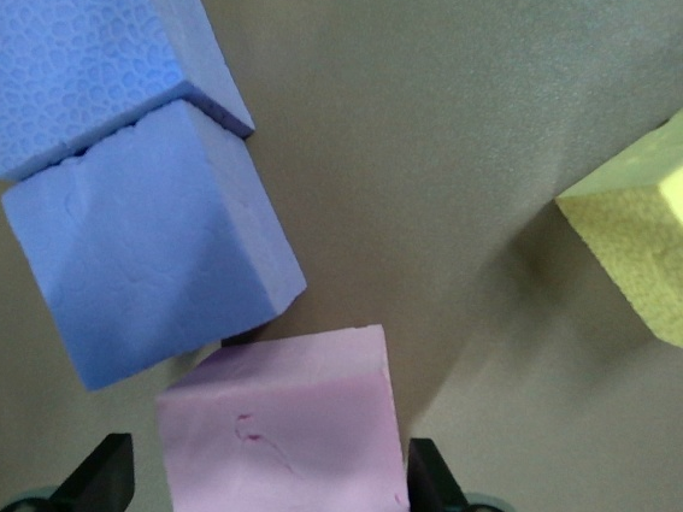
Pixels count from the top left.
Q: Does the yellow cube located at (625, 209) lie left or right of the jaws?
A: Right
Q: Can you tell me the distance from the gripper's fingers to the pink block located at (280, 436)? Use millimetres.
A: 51 millimetres
